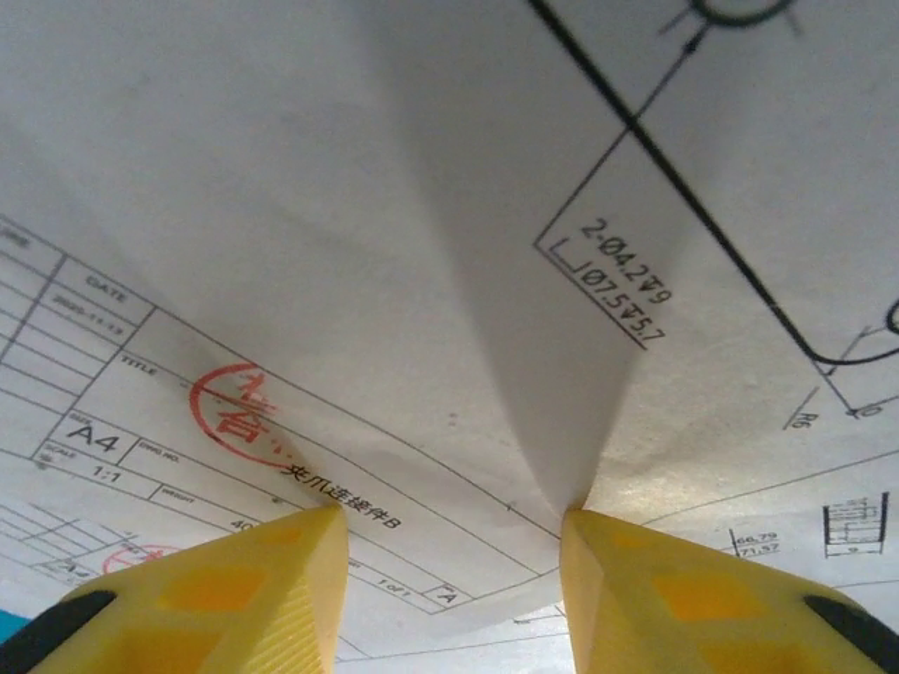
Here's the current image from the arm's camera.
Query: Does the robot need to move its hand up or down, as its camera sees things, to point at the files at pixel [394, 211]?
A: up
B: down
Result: A
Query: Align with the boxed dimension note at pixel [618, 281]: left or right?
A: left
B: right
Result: B
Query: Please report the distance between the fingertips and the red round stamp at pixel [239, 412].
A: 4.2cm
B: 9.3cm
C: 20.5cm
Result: A
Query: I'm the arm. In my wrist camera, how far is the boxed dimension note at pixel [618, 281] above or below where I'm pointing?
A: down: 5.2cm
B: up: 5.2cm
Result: B
